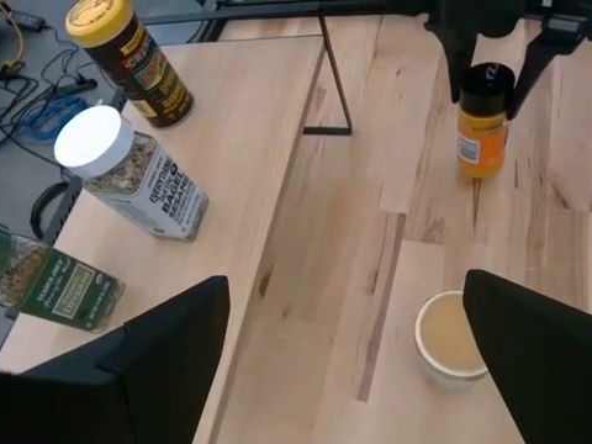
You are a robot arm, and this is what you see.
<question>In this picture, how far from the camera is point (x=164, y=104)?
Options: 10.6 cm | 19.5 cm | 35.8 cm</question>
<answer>35.8 cm</answer>
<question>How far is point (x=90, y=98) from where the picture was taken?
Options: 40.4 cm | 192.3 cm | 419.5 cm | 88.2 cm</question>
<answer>192.3 cm</answer>
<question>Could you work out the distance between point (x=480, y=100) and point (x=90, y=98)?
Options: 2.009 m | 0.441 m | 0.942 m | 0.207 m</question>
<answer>2.009 m</answer>
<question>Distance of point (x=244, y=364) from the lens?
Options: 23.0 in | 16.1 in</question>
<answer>16.1 in</answer>
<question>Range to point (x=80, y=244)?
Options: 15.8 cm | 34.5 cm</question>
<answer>34.5 cm</answer>
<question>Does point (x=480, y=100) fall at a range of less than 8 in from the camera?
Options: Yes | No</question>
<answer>No</answer>
